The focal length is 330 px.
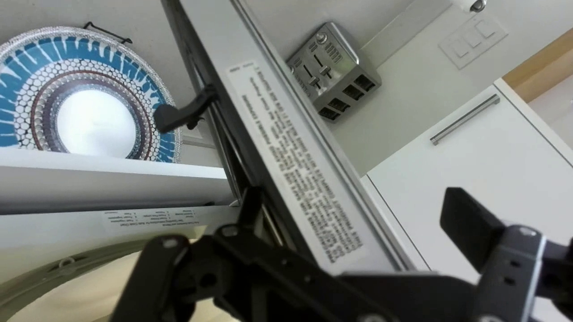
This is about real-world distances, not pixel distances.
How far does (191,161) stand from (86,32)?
43.6cm

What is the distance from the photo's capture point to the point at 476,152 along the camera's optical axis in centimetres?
77.1

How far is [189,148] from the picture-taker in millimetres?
1052

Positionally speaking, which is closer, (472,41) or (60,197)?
(60,197)

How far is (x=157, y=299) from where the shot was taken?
8.3cm

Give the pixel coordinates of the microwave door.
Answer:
[287,147]

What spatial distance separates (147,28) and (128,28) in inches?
1.67

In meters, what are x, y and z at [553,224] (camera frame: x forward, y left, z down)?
(0.693, -0.558, 0.131)

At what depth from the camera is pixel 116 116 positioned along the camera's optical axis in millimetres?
762

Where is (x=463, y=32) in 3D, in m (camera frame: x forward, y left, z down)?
(1.111, -0.592, -0.440)

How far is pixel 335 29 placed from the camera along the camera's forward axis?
1.037 m

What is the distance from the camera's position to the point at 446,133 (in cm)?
79.4

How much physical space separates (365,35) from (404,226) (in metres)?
0.736

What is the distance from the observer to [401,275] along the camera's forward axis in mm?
95

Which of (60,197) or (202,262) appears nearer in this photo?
(202,262)

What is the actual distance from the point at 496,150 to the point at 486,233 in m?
0.743

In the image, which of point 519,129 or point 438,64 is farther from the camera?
point 438,64

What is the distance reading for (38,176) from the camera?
281 millimetres
